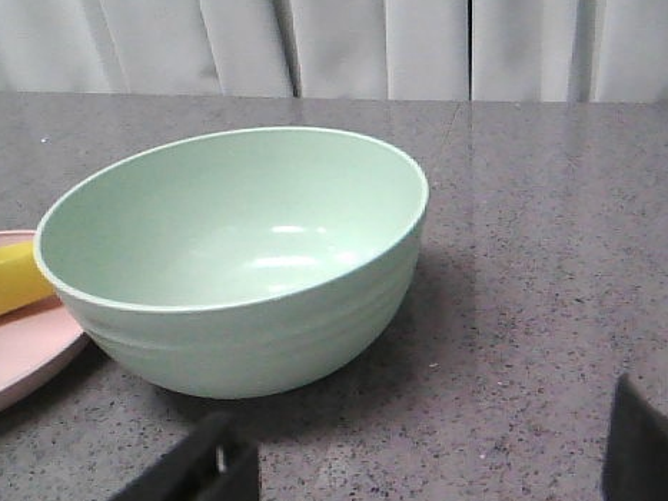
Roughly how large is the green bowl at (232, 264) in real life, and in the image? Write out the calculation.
Actual size ≈ 16.4 cm
Edge pixels: (56, 290), (420, 238)
Apparent size = √((420 - 56)² + (290 - 238)²) = 368 px
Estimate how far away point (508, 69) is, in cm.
74.3
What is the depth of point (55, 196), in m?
0.613
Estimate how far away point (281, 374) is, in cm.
33.3
